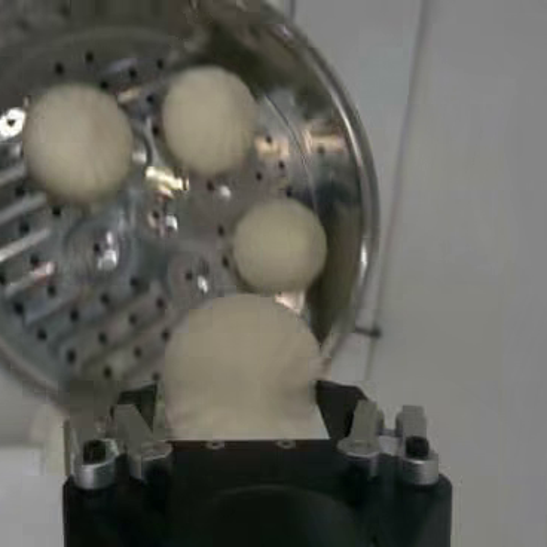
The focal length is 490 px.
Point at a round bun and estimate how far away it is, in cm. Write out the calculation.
Pixel: (210, 109)
Endpoints: (209, 67), (209, 174)
Size in the image = 174 − 67 = 107 px
True size ≈ 7.6 cm
Distance = focal length × true size ÷ size in the image = 490 × 7.6 ÷ 107 = 34.8 cm
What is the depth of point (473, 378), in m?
0.509
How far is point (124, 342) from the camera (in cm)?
35.5
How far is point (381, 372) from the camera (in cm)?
57.8
